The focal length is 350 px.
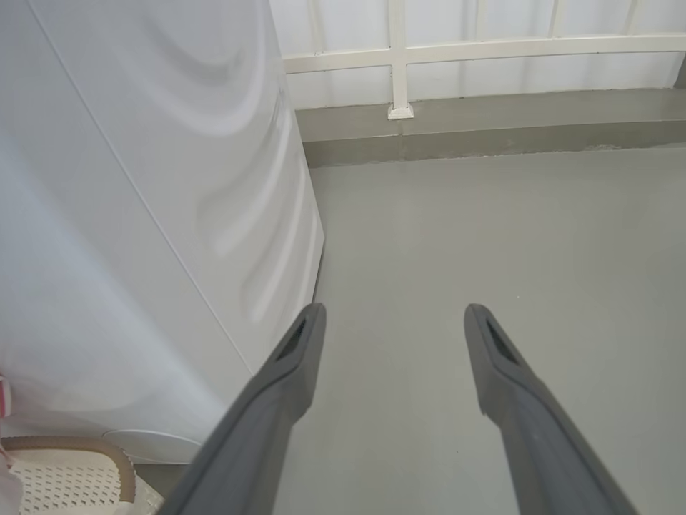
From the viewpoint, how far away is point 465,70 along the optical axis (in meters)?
0.984

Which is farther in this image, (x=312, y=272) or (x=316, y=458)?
(x=312, y=272)

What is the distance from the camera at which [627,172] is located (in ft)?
2.406

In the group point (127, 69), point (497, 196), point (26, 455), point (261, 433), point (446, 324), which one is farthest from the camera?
point (497, 196)

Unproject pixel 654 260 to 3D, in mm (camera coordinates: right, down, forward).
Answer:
(530, 6, 539)

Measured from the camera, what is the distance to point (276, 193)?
0.458m

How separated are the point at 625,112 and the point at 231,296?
104.7cm

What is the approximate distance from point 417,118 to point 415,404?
2.552 feet

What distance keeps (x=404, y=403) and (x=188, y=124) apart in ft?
1.275

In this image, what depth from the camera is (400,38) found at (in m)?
0.803

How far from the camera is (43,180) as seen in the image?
166 millimetres

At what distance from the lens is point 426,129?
89.3 cm

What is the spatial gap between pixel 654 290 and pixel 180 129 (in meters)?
0.666

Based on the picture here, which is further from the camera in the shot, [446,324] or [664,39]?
[664,39]

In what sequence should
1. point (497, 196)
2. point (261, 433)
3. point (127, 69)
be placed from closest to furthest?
point (261, 433), point (127, 69), point (497, 196)

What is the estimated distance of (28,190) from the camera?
0.532ft

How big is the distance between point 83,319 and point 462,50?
3.046ft

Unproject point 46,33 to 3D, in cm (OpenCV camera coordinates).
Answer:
(-13.4, -10.1, 16.6)

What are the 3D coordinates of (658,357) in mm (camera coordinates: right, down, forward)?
(422, 136, 422)

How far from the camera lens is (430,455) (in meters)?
0.397

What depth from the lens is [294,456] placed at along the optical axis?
427 mm

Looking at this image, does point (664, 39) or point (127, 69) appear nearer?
point (127, 69)

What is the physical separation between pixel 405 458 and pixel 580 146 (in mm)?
860
